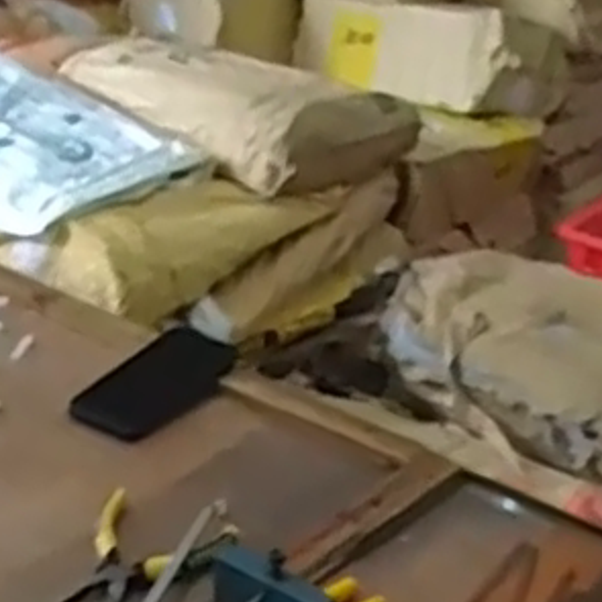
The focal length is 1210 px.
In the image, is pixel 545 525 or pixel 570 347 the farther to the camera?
pixel 570 347

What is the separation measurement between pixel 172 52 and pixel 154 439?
1616 mm

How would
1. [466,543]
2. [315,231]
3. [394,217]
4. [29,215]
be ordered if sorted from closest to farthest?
[466,543] → [29,215] → [315,231] → [394,217]

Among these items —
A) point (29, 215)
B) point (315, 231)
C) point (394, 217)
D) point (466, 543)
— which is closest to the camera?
point (466, 543)

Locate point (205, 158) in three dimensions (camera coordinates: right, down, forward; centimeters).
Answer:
(-17.1, -25.3, 213.8)

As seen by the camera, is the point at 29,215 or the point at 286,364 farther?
the point at 286,364

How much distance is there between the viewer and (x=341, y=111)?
85.05 inches

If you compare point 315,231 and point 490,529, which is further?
point 315,231

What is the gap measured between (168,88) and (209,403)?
147.5 cm

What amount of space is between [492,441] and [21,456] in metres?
1.143

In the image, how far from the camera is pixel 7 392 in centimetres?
105.0

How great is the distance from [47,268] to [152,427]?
930mm

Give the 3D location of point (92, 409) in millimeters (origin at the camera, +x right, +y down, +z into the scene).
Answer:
(-181, 94, 1036)

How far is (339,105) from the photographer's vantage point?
2161 mm

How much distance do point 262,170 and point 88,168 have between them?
0.986 feet

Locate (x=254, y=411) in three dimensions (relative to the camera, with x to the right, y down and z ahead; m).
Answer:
(-0.041, 0.097, 1.057)

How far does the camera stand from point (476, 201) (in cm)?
275.4

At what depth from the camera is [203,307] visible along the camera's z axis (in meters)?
2.024

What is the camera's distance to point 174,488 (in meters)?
0.966

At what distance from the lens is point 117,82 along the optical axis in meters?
2.419

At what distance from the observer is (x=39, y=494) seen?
0.923 m

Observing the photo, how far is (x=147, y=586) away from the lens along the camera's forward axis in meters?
0.808

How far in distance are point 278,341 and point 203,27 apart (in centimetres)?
97.3
